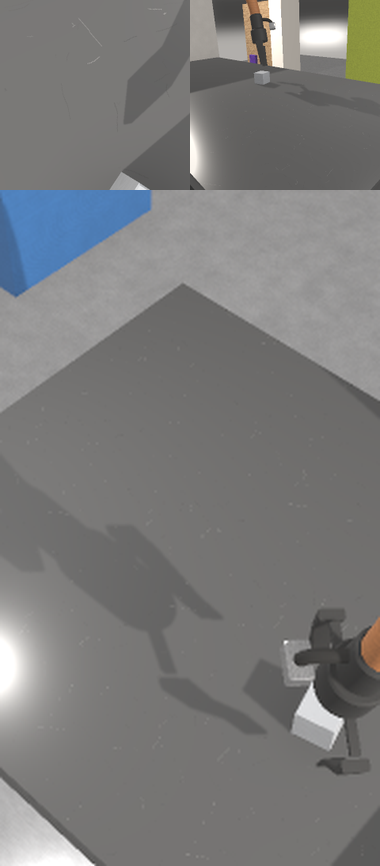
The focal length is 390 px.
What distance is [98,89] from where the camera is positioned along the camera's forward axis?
216mm

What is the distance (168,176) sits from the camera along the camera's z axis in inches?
8.51

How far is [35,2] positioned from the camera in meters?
0.217

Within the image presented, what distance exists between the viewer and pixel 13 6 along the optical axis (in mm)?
215

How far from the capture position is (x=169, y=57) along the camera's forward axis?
22.2 centimetres

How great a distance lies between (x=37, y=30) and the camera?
215 millimetres
